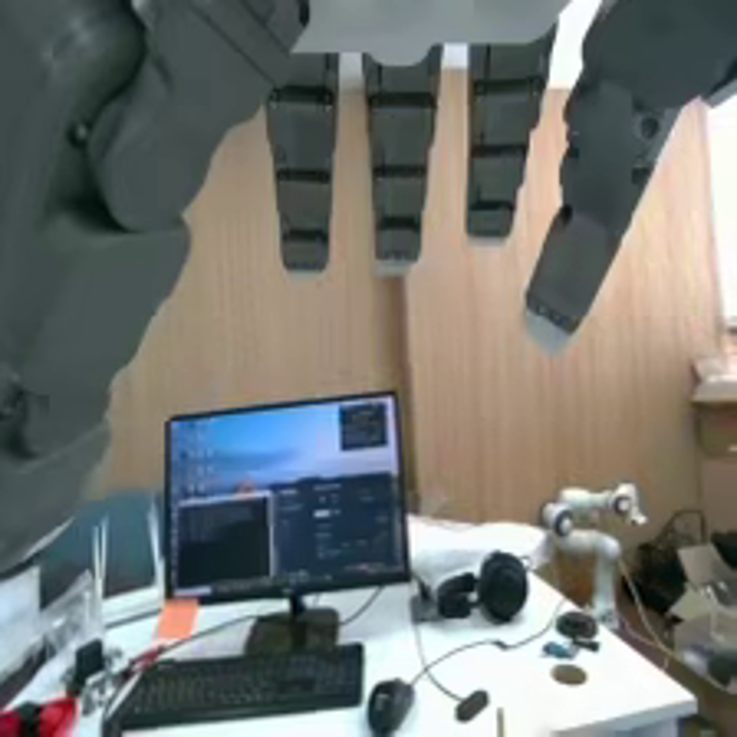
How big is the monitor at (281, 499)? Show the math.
True size ≈ 53.3 cm
Edge pixels: (164, 511), (400, 487)
Size in pixels = √((400 - 164)² + (511 - 487)²) = 237 px
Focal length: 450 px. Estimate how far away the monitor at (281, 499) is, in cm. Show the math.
Depth = focal length · true size / size in pixels = 450 · 53.3 / 237 = 101.2 cm
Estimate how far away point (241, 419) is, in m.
1.044
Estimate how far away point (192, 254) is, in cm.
270.9
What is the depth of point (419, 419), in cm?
253.5
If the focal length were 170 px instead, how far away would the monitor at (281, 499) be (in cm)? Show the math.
Depth = focal length · true size / size in pixels = 170 · 53.3 / 237 = 38.2 cm
